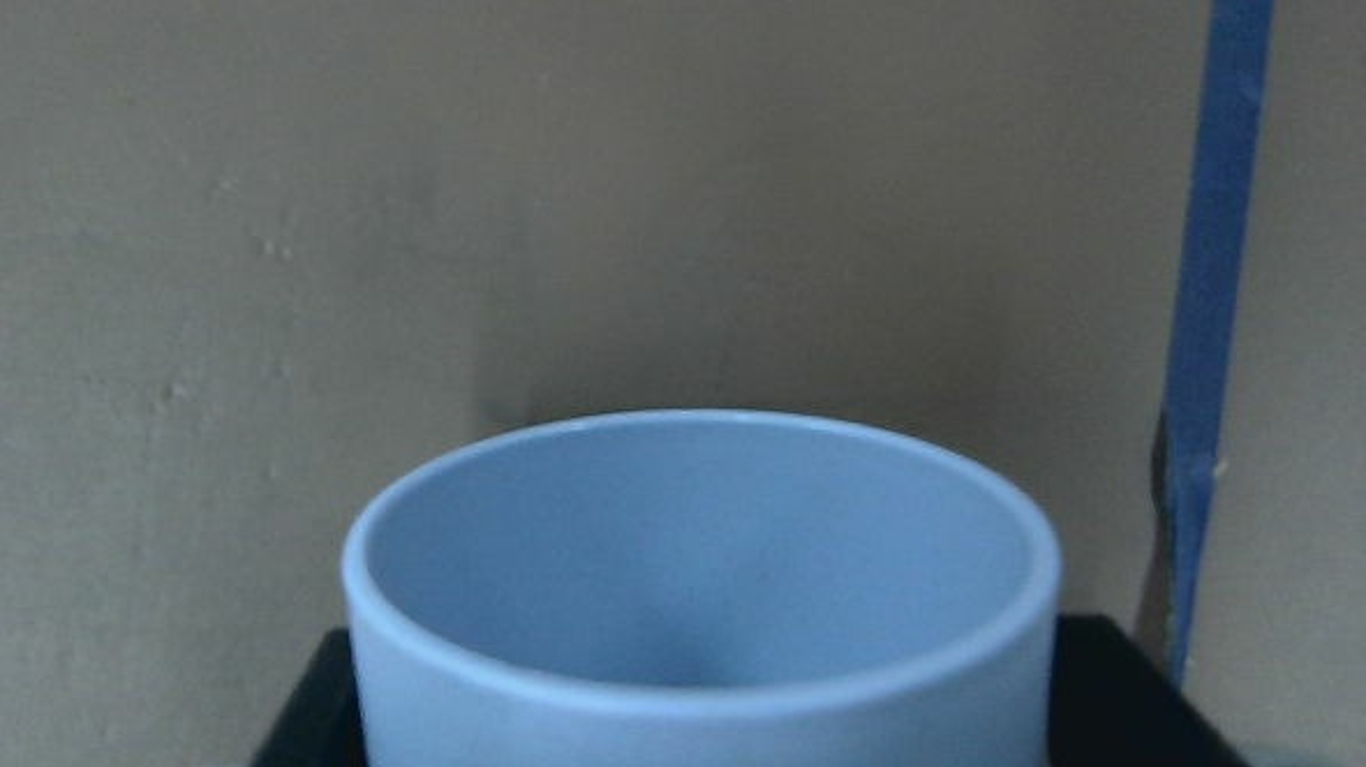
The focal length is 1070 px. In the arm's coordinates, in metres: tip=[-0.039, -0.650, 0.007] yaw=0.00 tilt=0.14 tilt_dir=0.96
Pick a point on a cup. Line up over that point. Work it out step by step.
Cup: pixel (696, 606)
Where the gripper would land: (710, 644)
Offset right in the image ≈ -0.002 m
Offset up in the image ≈ 0.007 m
Image right, in the arm's axes = (cos(yaw), sin(yaw)) = (cos(0.00), sin(0.00)) = (1.000, 0.000)
Image up, in the arm's axes = (-sin(yaw), cos(yaw)) = (0.000, 1.000)
Move = offset right · image right + offset up · image up = -0.002 · (1.000, 0.000) + 0.007 · (0.000, 1.000) = (-0.002, 0.007) m
Target = tip + move = (-0.039, -0.650) + (-0.002, 0.007) = (-0.041, -0.643) m
Length of the move = √((-0.002)² + 0.007²) = 0.007 m
Lined up already (within 0.02 m)? 0.007 < 0.02, so yes
